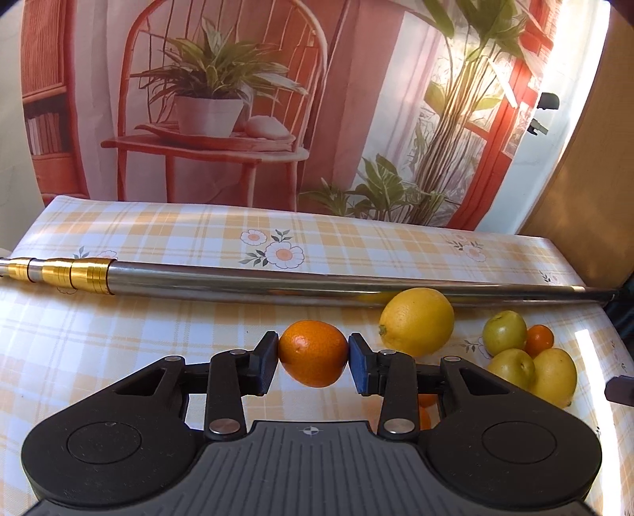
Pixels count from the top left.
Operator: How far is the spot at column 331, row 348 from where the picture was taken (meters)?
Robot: 0.135 m.
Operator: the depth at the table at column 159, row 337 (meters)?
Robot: 0.197 m.
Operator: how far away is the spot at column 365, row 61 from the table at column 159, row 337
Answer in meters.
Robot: 0.552 m.
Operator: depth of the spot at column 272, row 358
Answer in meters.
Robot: 0.124 m.
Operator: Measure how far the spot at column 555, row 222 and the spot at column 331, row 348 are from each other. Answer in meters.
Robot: 0.667 m.
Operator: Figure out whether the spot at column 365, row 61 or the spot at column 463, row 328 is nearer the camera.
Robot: The spot at column 463, row 328.
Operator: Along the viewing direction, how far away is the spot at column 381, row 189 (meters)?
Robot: 0.656 m.
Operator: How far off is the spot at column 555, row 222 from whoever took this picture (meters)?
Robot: 0.496 m.
